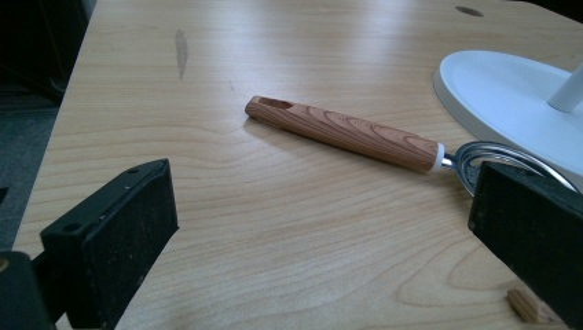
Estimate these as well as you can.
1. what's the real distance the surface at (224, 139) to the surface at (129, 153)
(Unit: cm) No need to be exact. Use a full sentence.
The Euclidean distance from the surface at (224, 139) to the surface at (129, 153) measures 5 cm.
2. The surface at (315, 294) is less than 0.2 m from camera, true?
Yes
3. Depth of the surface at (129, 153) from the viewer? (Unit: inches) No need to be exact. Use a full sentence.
Seen from the camera, the surface at (129, 153) lies at a depth of 6 in.
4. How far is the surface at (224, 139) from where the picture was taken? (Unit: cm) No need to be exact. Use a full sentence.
The camera is separated from the surface at (224, 139) by 18 cm.
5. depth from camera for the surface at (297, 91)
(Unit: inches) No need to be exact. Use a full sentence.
In this image, the depth of the surface at (297, 91) is roughly 9 in.
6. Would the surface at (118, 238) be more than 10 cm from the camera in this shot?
No
